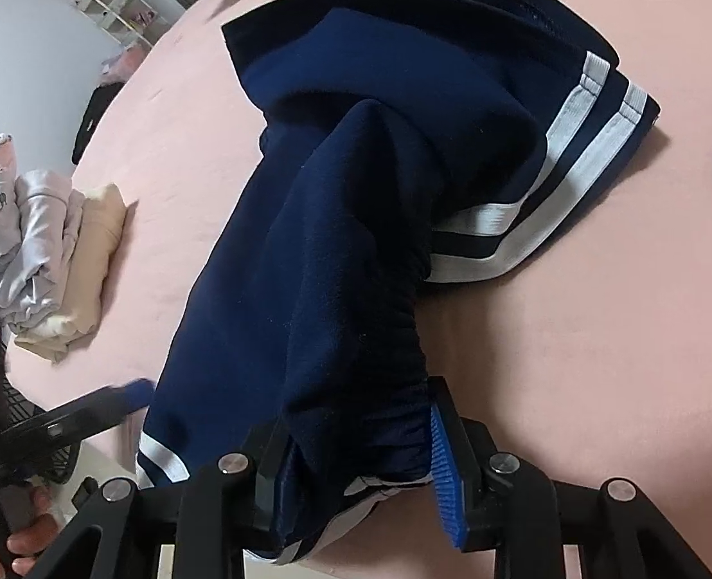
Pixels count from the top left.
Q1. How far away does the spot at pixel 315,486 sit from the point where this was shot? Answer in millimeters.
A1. Looks like 99mm.

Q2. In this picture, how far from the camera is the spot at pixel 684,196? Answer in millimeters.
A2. 120mm from the camera.

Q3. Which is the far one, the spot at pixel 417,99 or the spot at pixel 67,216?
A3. the spot at pixel 67,216

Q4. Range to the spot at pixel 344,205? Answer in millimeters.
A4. Looks like 115mm.

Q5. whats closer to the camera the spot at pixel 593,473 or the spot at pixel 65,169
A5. Looks like the spot at pixel 593,473.

